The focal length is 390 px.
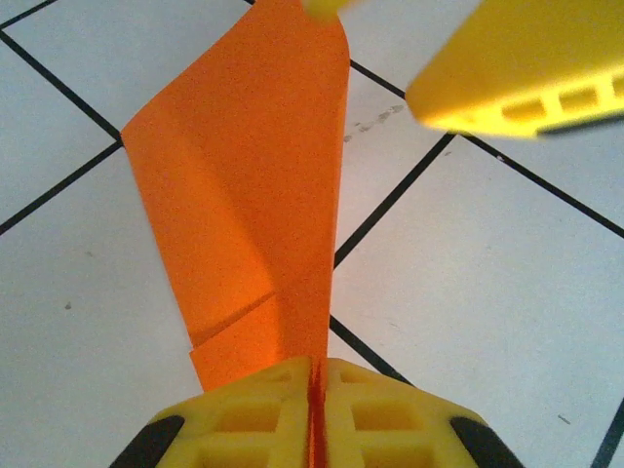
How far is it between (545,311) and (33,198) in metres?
0.194

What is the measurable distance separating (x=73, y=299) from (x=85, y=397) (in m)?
0.033

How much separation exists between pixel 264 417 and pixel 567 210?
14.2 centimetres

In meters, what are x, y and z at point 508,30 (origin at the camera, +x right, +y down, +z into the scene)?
(0.046, -0.048, 0.089)

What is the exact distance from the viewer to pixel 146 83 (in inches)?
6.86

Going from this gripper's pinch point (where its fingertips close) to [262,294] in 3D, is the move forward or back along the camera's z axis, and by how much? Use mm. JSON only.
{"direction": "forward", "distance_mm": 39}

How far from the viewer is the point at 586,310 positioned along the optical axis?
0.133 metres

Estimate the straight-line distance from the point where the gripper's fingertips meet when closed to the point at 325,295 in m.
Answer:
0.042

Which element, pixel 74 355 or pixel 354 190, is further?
pixel 354 190

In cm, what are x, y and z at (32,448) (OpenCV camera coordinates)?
(-8.2, 6.2, 11.2)

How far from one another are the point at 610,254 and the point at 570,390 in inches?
2.17

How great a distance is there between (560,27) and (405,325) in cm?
9.1

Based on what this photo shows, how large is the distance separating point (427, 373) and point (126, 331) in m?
0.099

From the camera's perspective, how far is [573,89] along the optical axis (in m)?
0.085

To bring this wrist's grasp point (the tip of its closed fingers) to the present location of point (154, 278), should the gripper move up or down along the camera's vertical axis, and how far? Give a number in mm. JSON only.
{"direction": "up", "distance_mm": 19}

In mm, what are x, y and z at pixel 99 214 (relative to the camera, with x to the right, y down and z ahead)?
(-80, -8, 145)

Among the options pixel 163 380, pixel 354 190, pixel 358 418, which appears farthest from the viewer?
pixel 354 190

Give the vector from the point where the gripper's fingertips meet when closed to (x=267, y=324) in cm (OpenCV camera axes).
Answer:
(-1.6, -0.5, 3.5)

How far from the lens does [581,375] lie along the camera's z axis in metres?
0.124

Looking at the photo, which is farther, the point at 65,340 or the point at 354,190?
the point at 354,190

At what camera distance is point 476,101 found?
0.325 feet

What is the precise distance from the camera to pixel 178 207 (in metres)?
0.145

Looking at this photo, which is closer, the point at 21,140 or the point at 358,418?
the point at 358,418

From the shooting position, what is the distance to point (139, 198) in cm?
14.9

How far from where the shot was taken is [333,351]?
0.412 feet

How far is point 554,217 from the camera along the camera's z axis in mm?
149

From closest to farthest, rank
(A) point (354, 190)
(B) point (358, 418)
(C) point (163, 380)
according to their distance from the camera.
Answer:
(B) point (358, 418), (C) point (163, 380), (A) point (354, 190)
